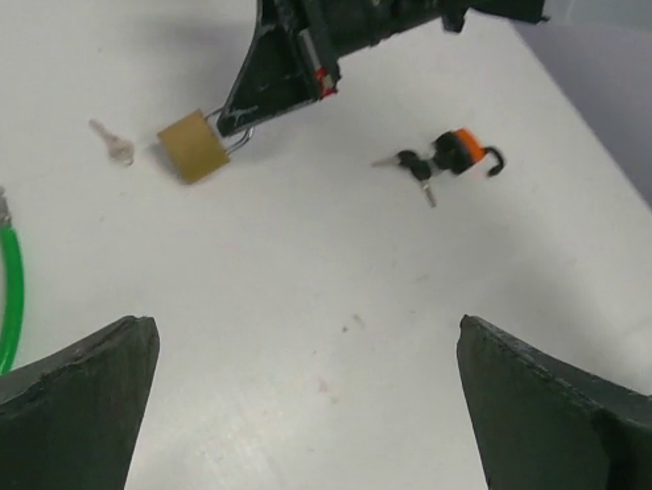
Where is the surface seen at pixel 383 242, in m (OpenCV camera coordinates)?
(0.053, -0.002, 0.488)

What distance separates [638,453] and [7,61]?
48.5 centimetres

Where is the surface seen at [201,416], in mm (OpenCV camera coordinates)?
(-87, 120, 354)

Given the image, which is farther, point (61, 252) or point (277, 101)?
point (277, 101)

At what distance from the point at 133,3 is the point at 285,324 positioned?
0.34 m

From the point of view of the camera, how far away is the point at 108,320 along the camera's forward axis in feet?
1.17

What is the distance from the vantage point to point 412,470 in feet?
1.32

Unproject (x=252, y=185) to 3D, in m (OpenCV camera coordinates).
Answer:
(-0.065, -0.052, 0.455)

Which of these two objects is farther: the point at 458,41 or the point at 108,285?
the point at 458,41

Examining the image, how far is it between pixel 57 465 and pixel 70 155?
1.179 feet

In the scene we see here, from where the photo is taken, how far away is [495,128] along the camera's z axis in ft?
2.08

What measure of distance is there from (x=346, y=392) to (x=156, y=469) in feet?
0.50

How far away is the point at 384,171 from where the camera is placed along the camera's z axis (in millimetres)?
528

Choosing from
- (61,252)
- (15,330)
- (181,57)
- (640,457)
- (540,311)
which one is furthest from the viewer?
(540,311)

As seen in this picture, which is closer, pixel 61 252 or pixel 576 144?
pixel 61 252

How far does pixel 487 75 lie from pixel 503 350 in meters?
0.63

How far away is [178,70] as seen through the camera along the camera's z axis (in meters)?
0.47

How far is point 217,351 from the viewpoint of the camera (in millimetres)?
379

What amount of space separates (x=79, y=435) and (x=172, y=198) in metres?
0.34

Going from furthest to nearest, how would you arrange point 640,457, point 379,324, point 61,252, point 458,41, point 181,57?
point 458,41 → point 181,57 → point 379,324 → point 61,252 → point 640,457

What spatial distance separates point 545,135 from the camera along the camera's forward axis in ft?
2.21

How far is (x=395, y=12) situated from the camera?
0.38 m

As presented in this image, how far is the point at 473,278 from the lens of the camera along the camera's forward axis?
1.692 ft
